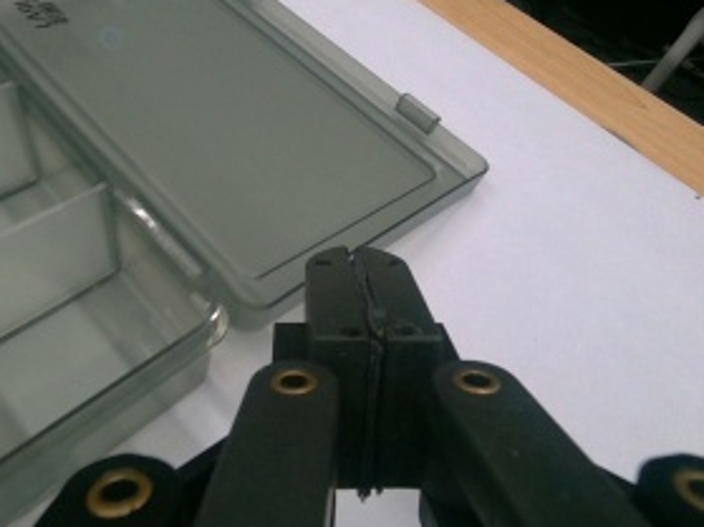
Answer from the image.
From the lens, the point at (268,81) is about 24.3 cm away.
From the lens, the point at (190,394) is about 15.5 cm away.
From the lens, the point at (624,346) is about 20.8 cm away.
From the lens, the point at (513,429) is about 6.2 cm away.
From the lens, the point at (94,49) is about 22.3 cm away.
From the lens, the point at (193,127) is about 21.5 cm away.
